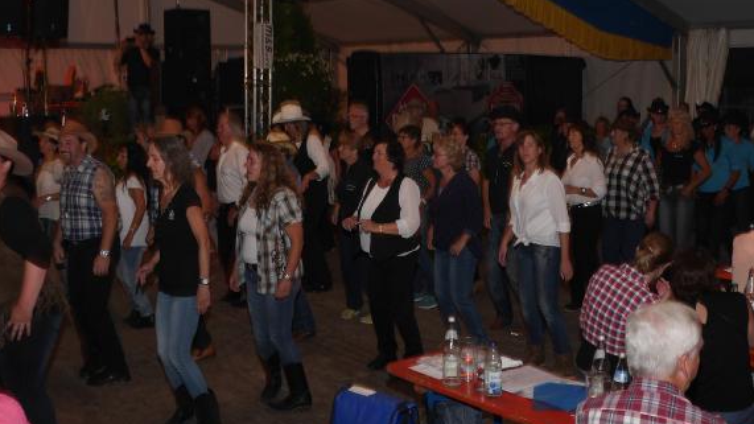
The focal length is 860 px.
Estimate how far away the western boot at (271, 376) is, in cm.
540.0
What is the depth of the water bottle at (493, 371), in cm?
344.0
